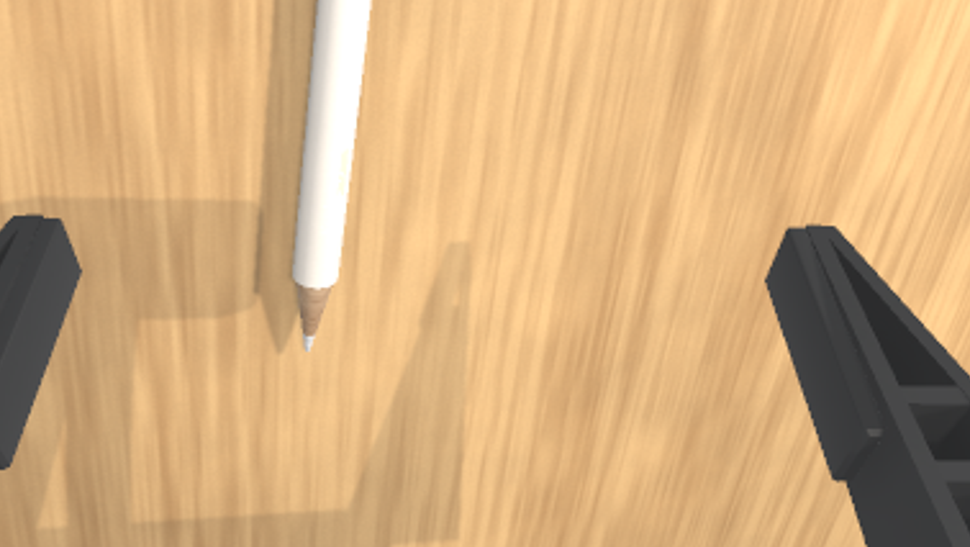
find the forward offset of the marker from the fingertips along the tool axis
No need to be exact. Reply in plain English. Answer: Estimated 3 in.
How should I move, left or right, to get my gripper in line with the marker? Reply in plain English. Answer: Going by the photo, left.
